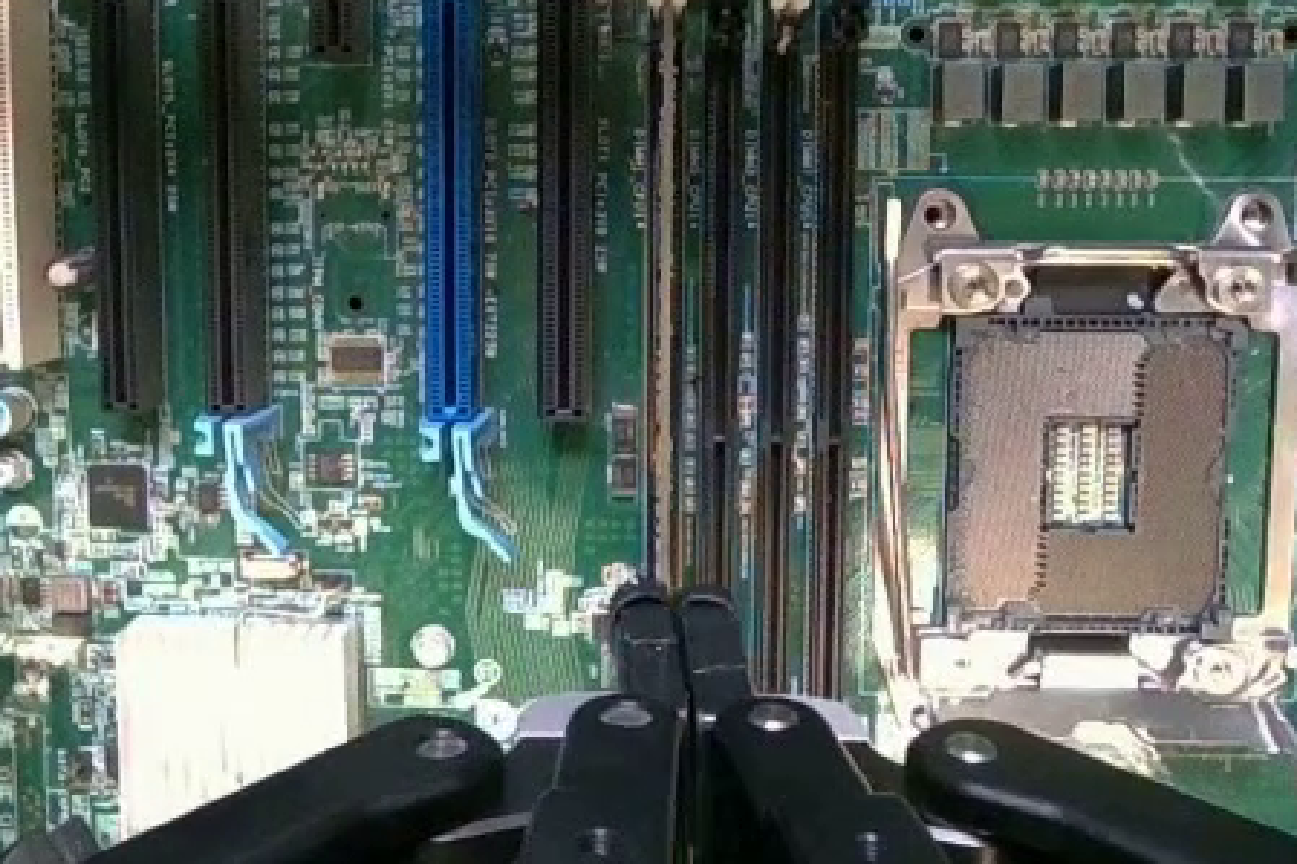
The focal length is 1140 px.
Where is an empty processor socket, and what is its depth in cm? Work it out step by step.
Pixel: (1090, 463)
Endpoints: (1084, 625), (1098, 316)
Size in the image = sqrt((1098 - 1084)^2 + (625 - 316)^2) = 309 px
Actual size ≈ 5.7 cm
Depth = focal length * actual size / size in the image = 1140 * 5.7 / 309 = 21.0 cm
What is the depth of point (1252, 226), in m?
0.203
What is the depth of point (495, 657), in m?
0.217
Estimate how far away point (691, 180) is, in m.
0.206
